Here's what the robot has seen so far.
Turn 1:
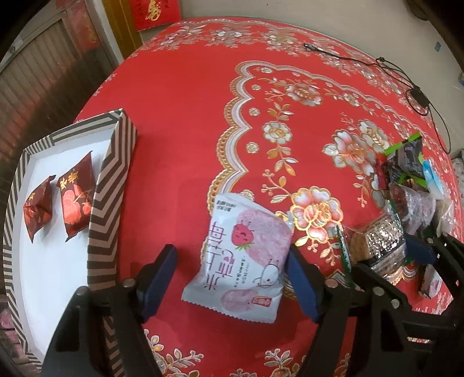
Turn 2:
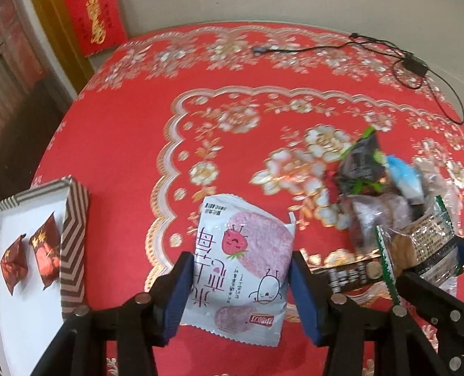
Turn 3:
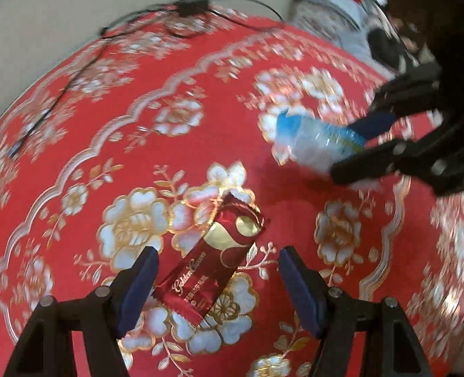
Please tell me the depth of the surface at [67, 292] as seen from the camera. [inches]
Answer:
4.0 in
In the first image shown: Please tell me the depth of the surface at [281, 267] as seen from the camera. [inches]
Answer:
4.0 in
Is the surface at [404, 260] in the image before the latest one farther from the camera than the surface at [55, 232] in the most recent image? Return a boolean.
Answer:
false
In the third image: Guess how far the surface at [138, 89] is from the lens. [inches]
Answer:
7.7 in
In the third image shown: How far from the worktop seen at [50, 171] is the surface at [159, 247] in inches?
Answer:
5.6 in
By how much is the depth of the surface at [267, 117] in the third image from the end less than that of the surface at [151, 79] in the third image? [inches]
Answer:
1.9 in
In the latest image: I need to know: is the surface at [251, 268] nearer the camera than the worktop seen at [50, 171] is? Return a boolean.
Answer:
true
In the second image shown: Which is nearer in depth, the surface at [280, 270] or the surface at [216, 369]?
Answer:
the surface at [280, 270]
